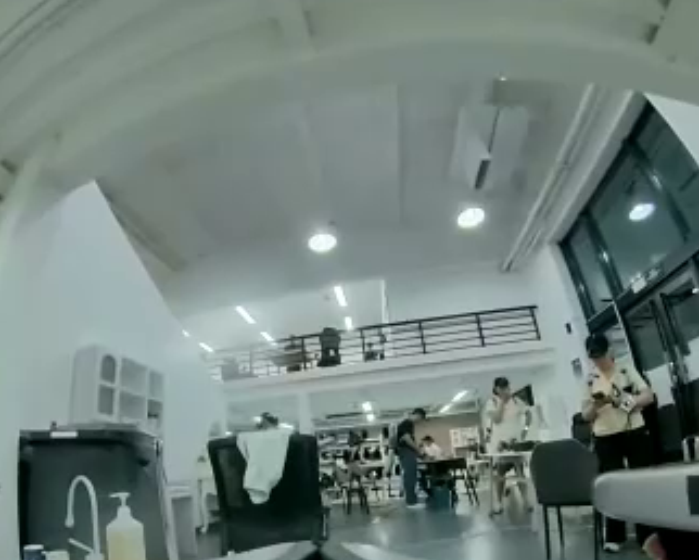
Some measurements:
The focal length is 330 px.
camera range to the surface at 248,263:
270 in
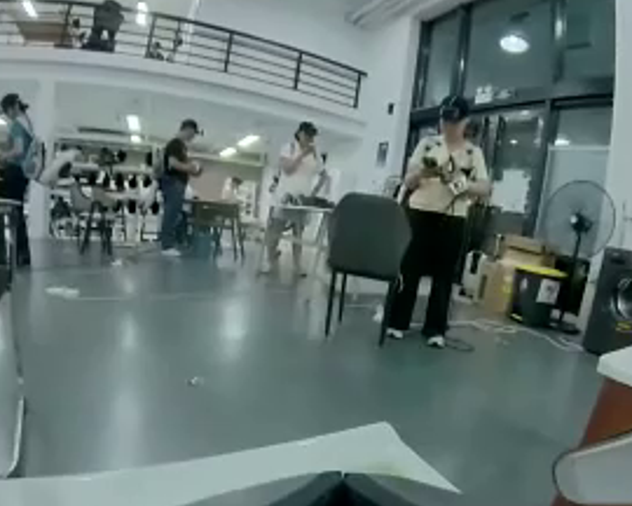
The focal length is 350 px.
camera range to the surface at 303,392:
51 in
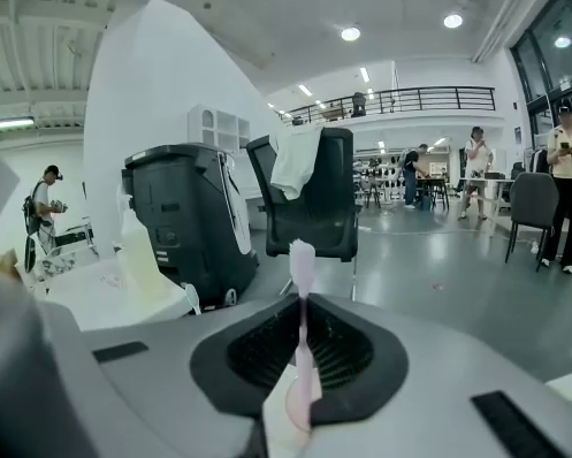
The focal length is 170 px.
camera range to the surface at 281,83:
194 in
